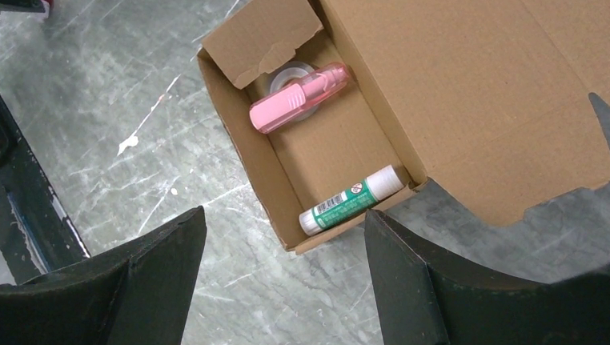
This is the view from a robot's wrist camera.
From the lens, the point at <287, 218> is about twenty-seven centimetres away.
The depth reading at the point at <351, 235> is twenty-eight centimetres.
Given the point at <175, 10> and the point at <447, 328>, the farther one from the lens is the point at <175, 10>.
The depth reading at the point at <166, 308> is ten centimetres.
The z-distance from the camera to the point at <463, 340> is six centimetres.
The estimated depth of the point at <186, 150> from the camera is thirty-four centimetres.
